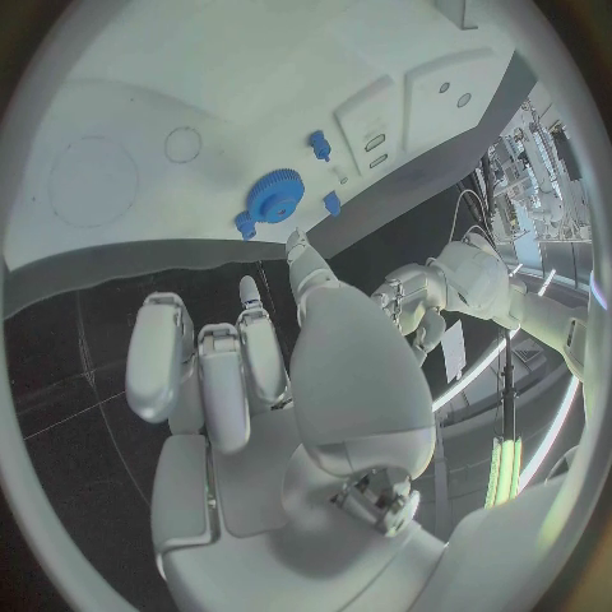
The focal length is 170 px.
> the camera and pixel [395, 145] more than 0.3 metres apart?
no
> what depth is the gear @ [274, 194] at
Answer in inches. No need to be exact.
6 inches
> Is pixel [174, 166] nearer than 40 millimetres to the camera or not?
no
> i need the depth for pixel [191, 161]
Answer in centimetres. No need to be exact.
9 centimetres
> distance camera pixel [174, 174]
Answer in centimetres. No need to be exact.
8 centimetres
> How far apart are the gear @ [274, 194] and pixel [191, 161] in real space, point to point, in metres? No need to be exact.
0.08 metres
